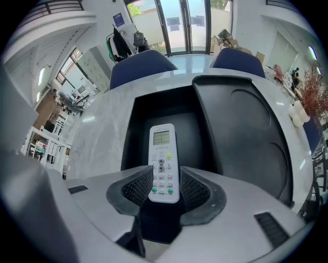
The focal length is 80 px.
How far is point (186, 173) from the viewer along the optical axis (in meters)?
0.088

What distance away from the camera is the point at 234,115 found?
0.264 ft

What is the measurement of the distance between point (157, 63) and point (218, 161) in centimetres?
46.5

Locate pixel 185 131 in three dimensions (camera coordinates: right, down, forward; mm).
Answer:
(40, 4, 150)

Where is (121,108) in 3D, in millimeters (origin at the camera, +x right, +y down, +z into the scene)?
(-146, -71, 238)

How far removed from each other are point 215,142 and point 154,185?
10.4cm

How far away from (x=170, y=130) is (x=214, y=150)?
0.080 meters

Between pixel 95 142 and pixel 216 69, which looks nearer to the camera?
pixel 95 142

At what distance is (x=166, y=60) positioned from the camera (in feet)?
1.084

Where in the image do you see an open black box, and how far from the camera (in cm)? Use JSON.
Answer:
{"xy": [138, 128], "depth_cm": 15.2}

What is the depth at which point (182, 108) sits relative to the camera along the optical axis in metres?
0.171

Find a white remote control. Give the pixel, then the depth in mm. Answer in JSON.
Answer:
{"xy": [164, 164], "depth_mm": 113}

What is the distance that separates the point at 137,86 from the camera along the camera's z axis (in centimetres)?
28.5

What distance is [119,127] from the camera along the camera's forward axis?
0.662 feet

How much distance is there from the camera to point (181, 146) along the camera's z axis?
0.459ft

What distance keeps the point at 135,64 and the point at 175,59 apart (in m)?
3.149

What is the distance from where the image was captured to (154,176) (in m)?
0.108

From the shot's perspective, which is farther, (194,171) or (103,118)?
(103,118)

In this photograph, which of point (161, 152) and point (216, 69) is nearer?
point (161, 152)
